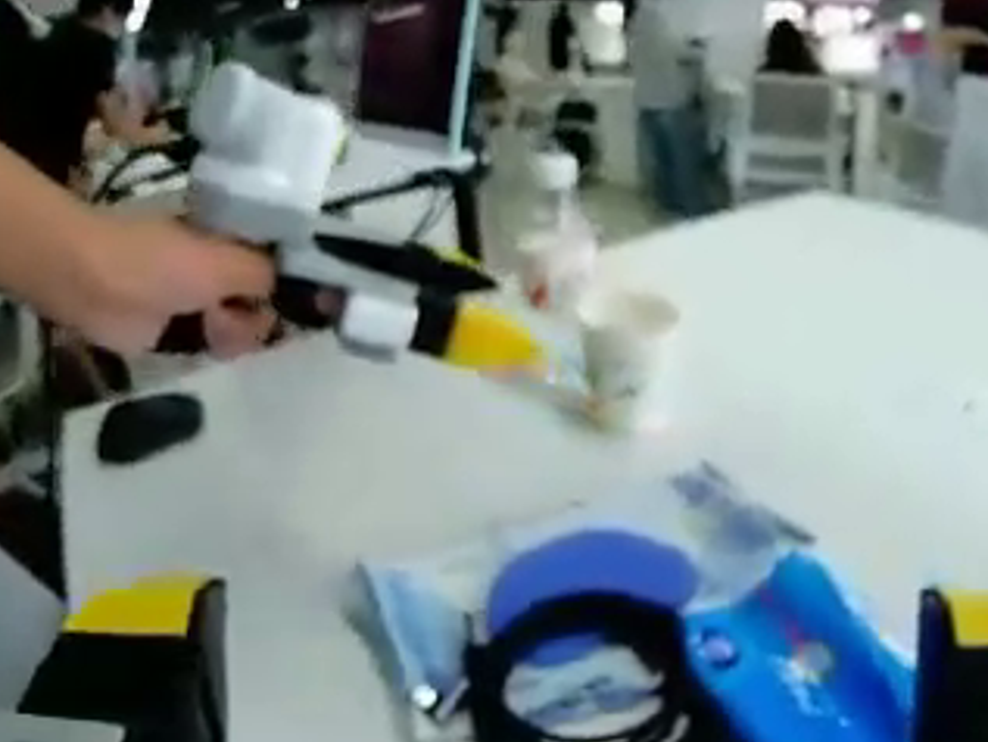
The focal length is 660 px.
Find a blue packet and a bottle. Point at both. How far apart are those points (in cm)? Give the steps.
Blue packet: at (811, 693), depth: about 22.3 cm
Bottle: at (553, 250), depth: about 48.7 cm
Difference in the image plane: about 22.6 cm
Depth difference = 48.7 - 22.3 = 26.4 cm
Straight-line distance = sqrt(difference in the image plane^2 + depth difference^2) = sqrt(22.6^2 + 26.4^2) = 34.8 cm
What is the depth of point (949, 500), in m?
0.353
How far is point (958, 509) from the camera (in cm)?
34.3
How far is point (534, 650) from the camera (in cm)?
27.1
